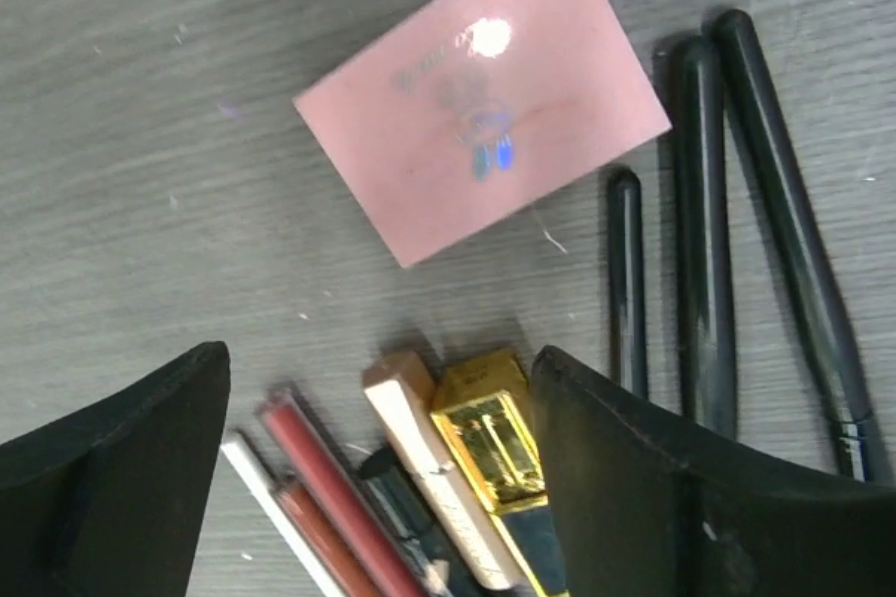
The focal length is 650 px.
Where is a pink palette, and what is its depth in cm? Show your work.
Location: (494, 99)
Edges: (353, 191), (616, 19)
Apparent span = √((616 - 353)² + (191 - 19)²) = 314 px
Real span ≈ 7.1 cm
Distance from the camera = focal length × real span / apparent span = 650 × 7.1 / 314 = 14.7 cm
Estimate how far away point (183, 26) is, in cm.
16.9
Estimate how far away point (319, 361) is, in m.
0.202
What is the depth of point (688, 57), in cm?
13.8
